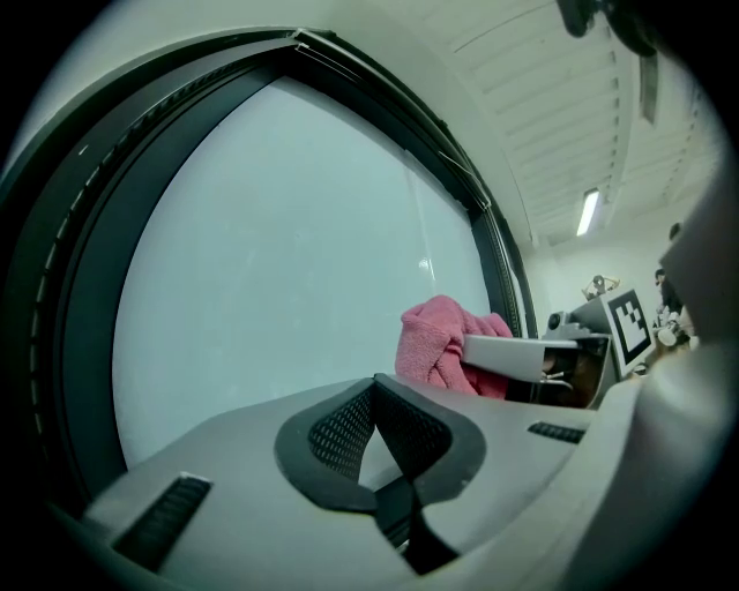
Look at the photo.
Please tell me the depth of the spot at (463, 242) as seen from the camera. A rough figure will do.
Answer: roughly 53 centimeters
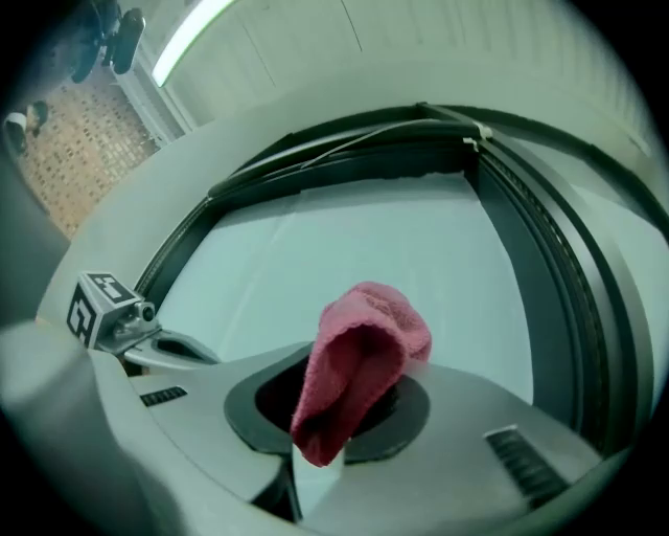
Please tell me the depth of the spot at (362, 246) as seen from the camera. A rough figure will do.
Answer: roughly 24 centimeters
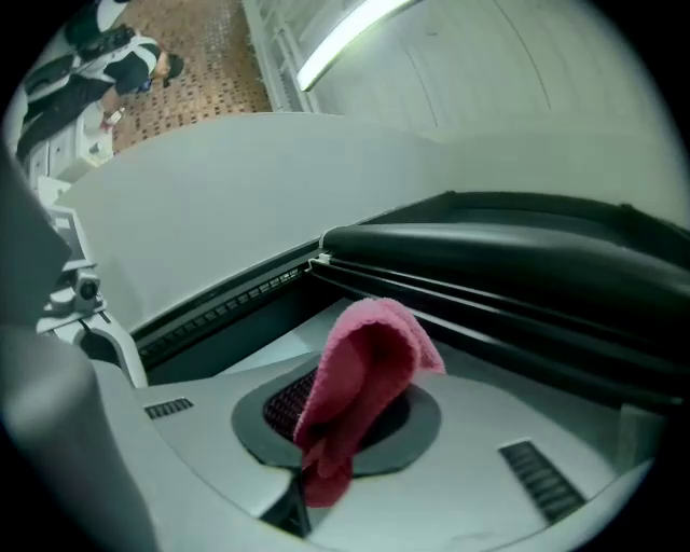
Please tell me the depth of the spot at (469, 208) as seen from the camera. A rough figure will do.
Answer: roughly 70 centimeters
